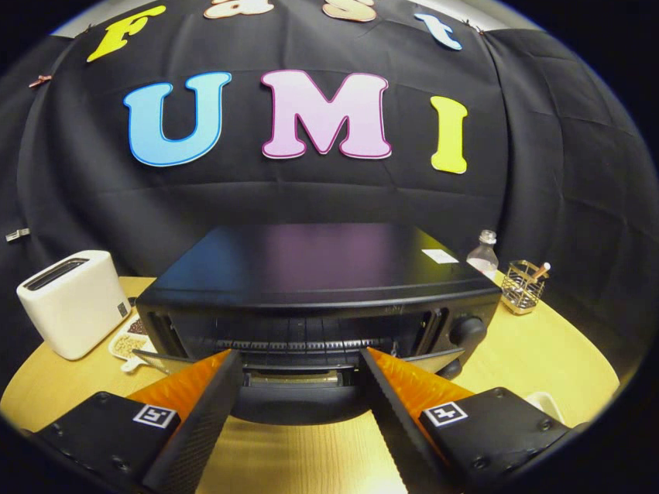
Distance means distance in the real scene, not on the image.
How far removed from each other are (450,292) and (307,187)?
0.509 m

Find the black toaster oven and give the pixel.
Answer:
[307,274]

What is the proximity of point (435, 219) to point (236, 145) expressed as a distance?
2.047ft

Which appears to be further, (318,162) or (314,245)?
(318,162)

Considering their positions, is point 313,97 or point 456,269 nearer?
point 456,269

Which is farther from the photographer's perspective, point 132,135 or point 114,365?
point 132,135

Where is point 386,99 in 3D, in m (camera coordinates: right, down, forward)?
(0.172, -0.470, 0.583)

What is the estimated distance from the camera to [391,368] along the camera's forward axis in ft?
0.371

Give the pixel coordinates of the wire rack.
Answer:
(292, 344)

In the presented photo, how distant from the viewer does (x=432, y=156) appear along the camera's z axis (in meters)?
0.674

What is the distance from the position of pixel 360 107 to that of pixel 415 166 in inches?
9.61

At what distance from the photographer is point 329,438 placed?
20.1cm

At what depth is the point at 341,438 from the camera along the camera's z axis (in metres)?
0.202

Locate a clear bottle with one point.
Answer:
[483, 252]

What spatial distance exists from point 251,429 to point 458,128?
3.155 ft

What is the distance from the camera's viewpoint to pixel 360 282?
0.693ft

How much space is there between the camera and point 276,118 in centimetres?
54.3

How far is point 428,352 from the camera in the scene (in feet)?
0.704

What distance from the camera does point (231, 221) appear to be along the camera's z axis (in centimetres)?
61.2

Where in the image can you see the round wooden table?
[540, 351]

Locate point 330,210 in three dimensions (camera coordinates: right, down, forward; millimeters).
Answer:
(3, -109, 663)

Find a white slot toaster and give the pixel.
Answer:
(75, 301)

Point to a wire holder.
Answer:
[524, 286]
